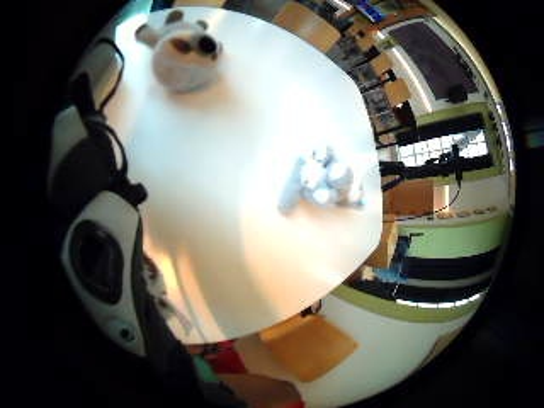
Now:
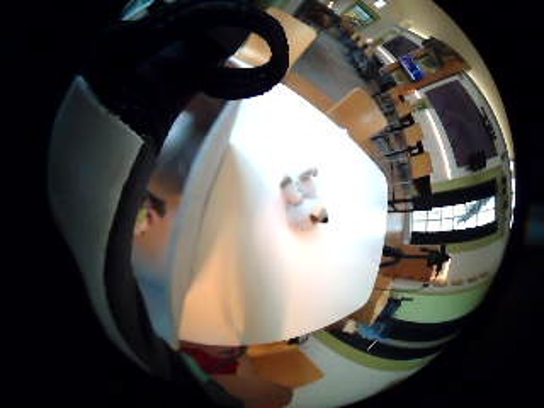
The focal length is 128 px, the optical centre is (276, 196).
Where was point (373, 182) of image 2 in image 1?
[341, 74]
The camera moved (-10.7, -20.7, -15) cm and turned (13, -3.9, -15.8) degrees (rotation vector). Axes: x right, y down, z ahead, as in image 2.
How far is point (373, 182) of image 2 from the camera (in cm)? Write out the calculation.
Match in image 1: (341, 74)
Lens distortion: too large to triangulate
Depth ~ 50.9 cm
